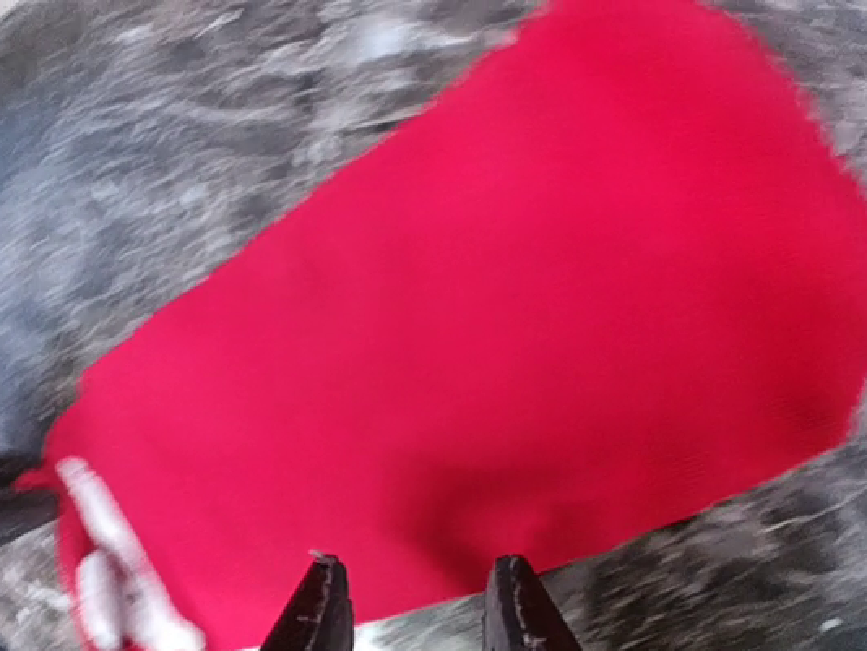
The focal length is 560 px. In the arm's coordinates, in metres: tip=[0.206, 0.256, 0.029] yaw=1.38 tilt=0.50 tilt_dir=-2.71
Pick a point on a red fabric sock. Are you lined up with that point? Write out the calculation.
Red fabric sock: pixel (580, 309)
Spot straight below the gripper: (454, 536)
Gap right in the image ≈ 0.021 m
Gap up in the image ≈ 0.041 m
Image right, in the arm's axes = (cos(yaw), sin(yaw)) = (cos(1.38), sin(1.38)) = (0.190, 0.982)
Image up, in the arm's axes = (-sin(yaw), cos(yaw)) = (-0.982, 0.190)
Move = gap right × image right + gap up × image up = 0.021 × (0.190, 0.982) + 0.041 × (-0.982, 0.190) = (-0.036, 0.028) m
New position = tip + move = (0.206, 0.256) + (-0.036, 0.028) = (0.170, 0.284) m
Distance to move = √((-0.036)² + 0.028²) = 0.046 m
Lined up (within 0.02 m)? 0.046 ≥ 0.02, so no
